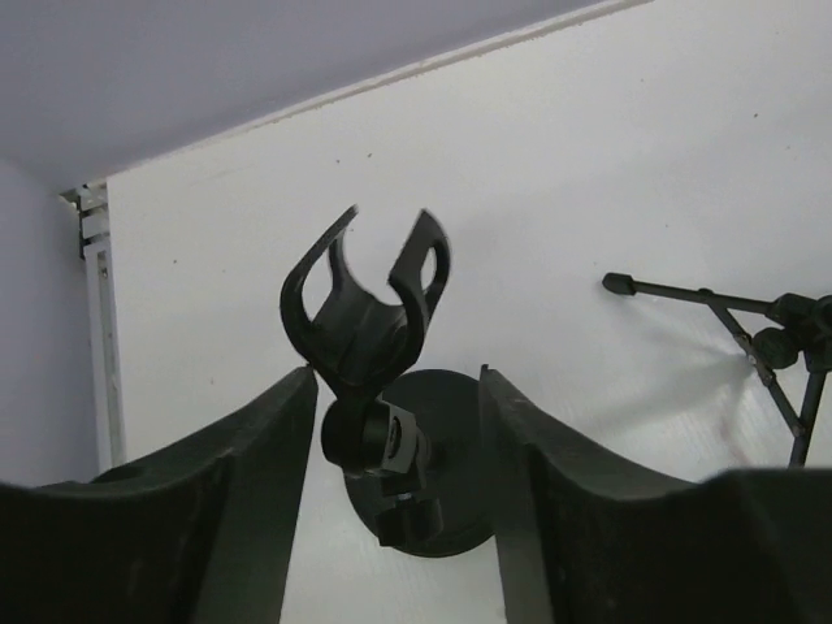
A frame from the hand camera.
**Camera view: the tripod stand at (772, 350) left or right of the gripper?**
Right.

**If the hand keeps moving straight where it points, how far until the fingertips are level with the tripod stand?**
7.0 centimeters.

